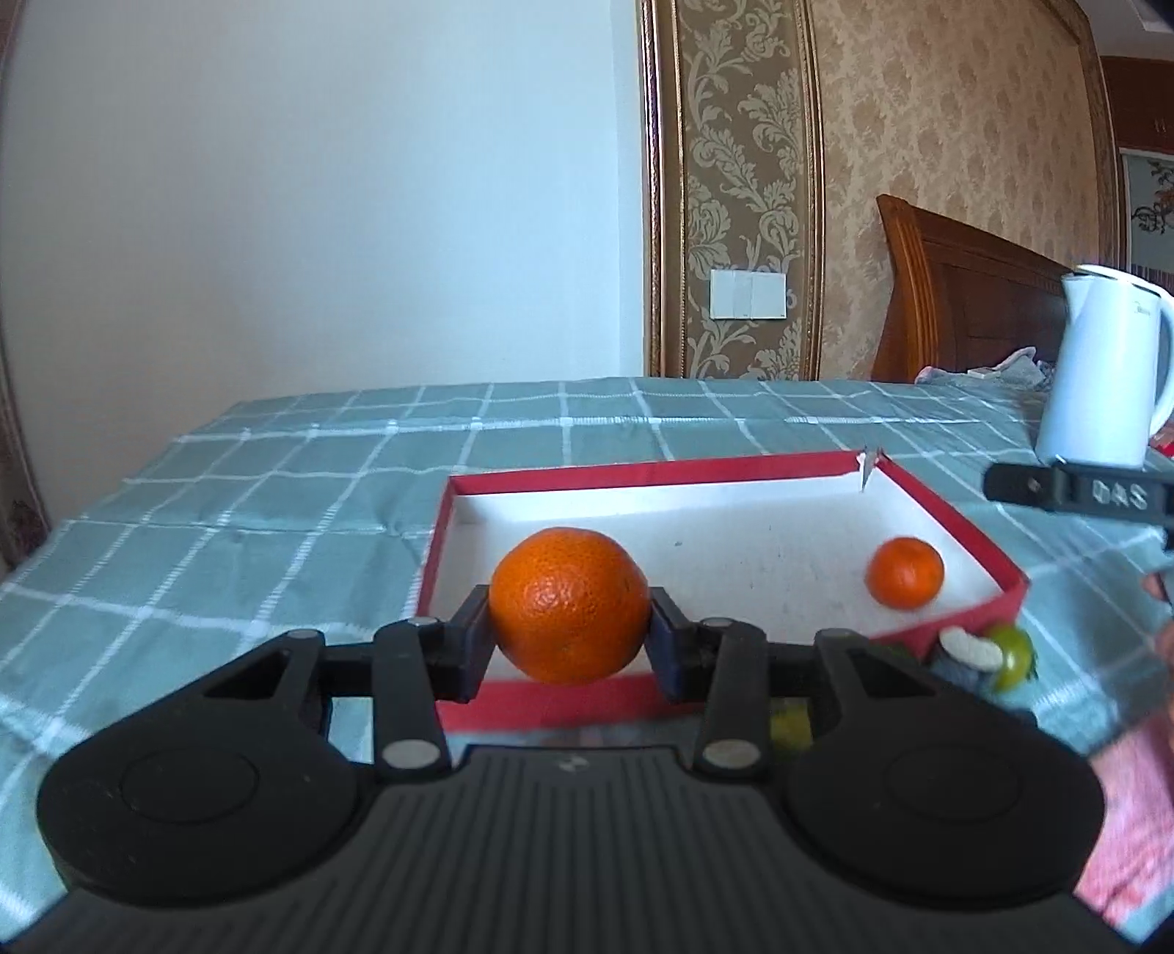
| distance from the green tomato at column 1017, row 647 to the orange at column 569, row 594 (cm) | 22.5 |
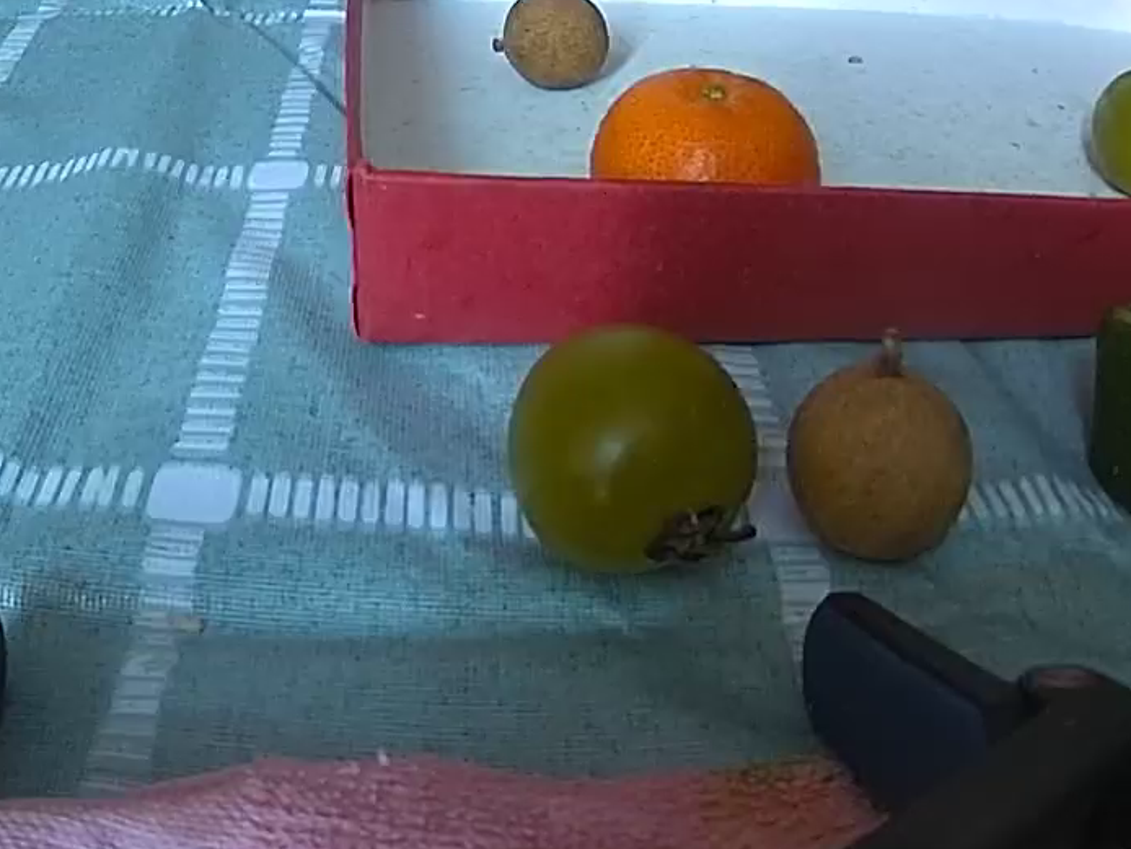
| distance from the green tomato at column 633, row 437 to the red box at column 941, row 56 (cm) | 24.4 |
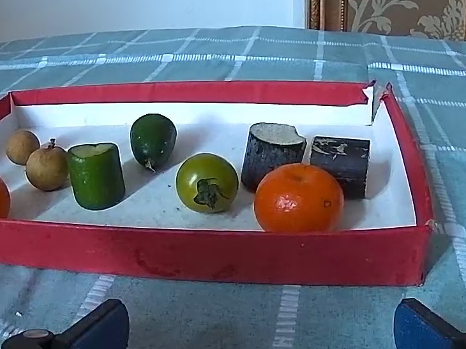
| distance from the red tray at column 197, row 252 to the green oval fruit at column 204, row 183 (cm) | 5.5 |
